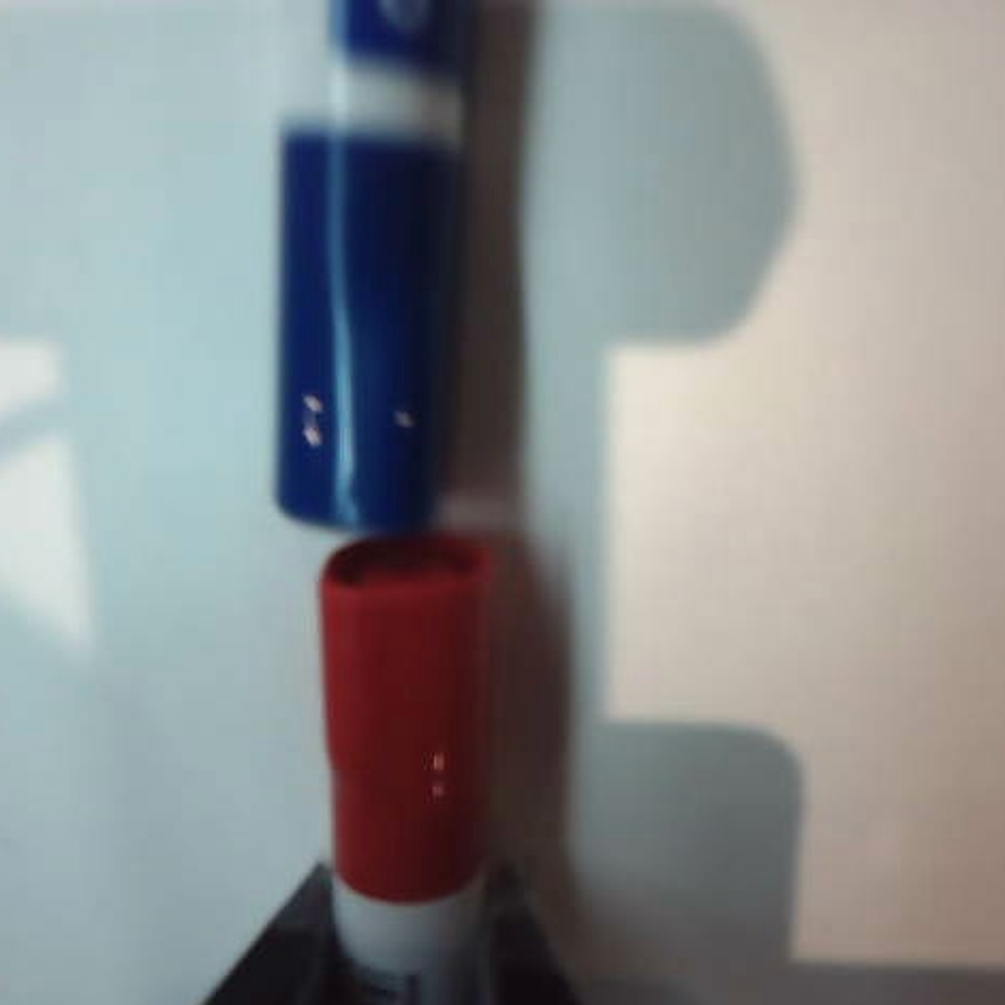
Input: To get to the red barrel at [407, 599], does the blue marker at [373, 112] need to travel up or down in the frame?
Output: Down.
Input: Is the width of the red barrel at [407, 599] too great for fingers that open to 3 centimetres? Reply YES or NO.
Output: NO.
